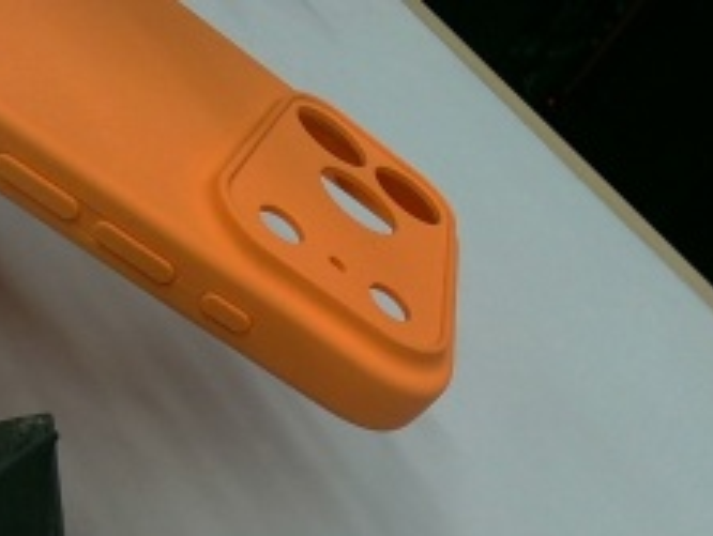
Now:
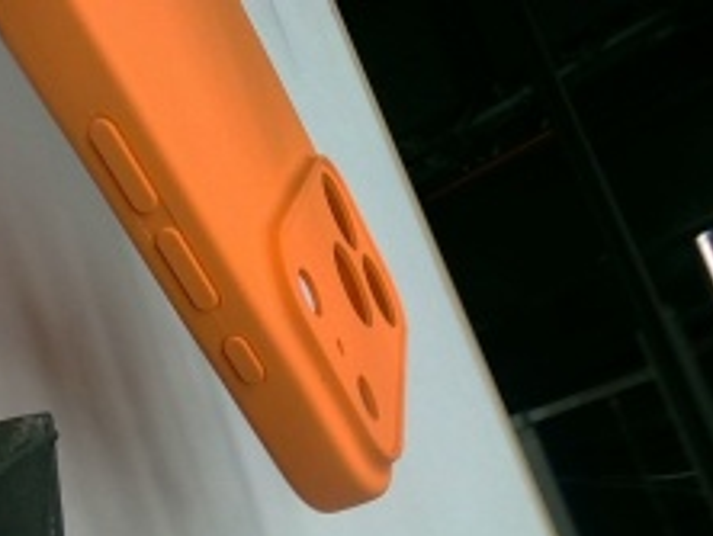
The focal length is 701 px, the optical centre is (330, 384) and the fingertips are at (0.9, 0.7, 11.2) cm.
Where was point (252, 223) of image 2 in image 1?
[189, 185]
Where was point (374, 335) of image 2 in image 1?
[397, 240]
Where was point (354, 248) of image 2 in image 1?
[360, 165]
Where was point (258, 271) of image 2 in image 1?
[204, 226]
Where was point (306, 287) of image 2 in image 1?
[283, 221]
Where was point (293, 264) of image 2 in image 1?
[250, 206]
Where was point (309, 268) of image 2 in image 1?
[279, 202]
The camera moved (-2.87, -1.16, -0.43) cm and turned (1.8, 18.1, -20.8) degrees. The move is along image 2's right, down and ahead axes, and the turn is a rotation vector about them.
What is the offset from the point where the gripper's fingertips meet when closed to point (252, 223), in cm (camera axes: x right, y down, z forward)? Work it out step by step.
Same point in image 1: (189, 185)
Lens distortion: small
Without the rotation = (189, 185) rotated by (-1.8, -18.1, 20.8) degrees = (31, 106)
Parallax in x = 31 - 252 = -221 px
Pixels from centre = 31 - 330 = -299 px
Depth = (focal length × move right - pixels from centre × move ahead) / parallax = (701 × (-2.87) - (-299) × (-0.43)) / (-221) = (-2011.87 - 128.57) / (-221) = -2140.44 / (-221) = 9.7 cm
Right of the camera = (x - centre x) × depth / focal length = (252 - 330) × 9.7 / 701 = -1.1 cm
Down from the camera = (y - centre y) × depth / focal length = (223 - 384) × 9.7 / 701 = -2.2 cm
Offset = (right, down, depth) - fingertips = (-1.1, -2.2, 9.7) - (0.9, 0.7, 11.2) = (-2.0, -2.9, -1.5) cm
Between the fingers? no
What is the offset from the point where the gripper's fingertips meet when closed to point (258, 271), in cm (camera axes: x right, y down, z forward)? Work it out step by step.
Same point in image 1: (204, 226)
Lens distortion: small
Without the rotation = (204, 226) rotated by (-1.8, -18.1, 20.8) degrees = (31, 154)
Parallax in x = 31 - 258 = -227 px
Pixels from centre = 31 - 330 = -299 px
Depth = (focal length × move right - pixels from centre × move ahead) / parallax = (701 × (-2.87) - (-299) × (-0.43)) / (-227) = (-2011.87 - 128.57) / (-227) = -2140.44 / (-227) = 9.4 cm
Right of the camera = (x - centre x) × depth / focal length = (258 - 330) × 9.4 / 701 = -1.0 cm
Down from the camera = (y - centre y) × depth / focal length = (271 - 384) × 9.4 / 701 = -1.5 cm
Offset = (right, down, depth) - fingertips = (-1.0, -1.5, 9.4) - (0.9, 0.7, 11.2) = (-1.9, -2.2, -1.8) cm
Between the fingers? no
